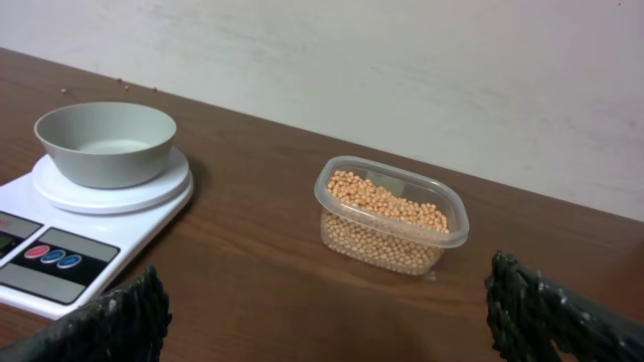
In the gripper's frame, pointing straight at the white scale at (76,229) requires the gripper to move down.
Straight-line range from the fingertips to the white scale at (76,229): 0.279 meters.
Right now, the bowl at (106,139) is 0.368 meters from the gripper tips.
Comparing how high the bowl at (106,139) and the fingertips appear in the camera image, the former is higher.
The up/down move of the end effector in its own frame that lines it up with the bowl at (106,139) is 0.039 meters down.
